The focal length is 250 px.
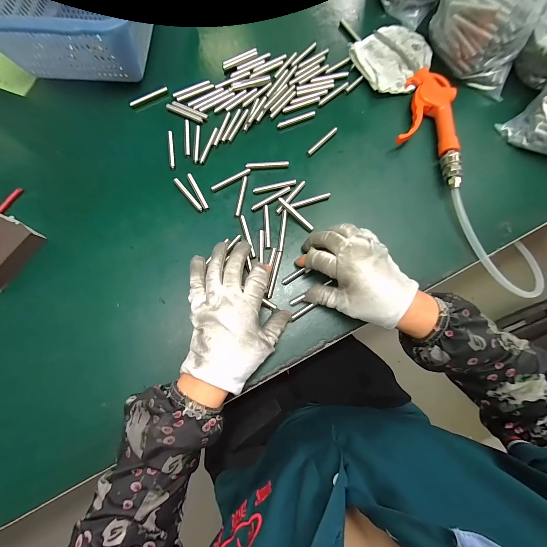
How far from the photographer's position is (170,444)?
202mm

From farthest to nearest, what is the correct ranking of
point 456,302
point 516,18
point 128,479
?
point 516,18 > point 456,302 > point 128,479

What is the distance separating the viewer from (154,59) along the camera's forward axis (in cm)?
40.9

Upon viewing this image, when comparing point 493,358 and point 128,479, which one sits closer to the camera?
point 128,479

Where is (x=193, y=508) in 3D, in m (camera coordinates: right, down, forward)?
(-0.164, 0.480, 0.514)

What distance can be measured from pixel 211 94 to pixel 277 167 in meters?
0.156

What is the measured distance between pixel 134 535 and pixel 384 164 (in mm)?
475

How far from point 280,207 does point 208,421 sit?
0.250 meters

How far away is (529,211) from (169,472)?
0.518 meters

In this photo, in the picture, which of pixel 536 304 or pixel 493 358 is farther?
pixel 536 304

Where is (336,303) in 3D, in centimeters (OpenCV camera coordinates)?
(6.8, 3.3, 27.3)

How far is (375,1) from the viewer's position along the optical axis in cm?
43.1

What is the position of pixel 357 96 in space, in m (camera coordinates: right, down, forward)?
(0.127, -0.268, 0.380)

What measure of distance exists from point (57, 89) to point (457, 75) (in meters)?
0.606

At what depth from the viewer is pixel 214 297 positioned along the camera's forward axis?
0.873ft

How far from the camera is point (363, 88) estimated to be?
38.2 cm

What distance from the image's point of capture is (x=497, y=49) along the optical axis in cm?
33.7

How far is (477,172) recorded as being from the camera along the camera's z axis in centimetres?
37.8

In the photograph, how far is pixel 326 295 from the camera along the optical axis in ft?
0.911

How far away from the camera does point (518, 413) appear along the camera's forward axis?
238 mm

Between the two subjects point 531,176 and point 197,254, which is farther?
point 531,176

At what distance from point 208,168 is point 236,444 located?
0.391m

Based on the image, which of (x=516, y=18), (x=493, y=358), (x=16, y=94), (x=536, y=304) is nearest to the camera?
(x=493, y=358)
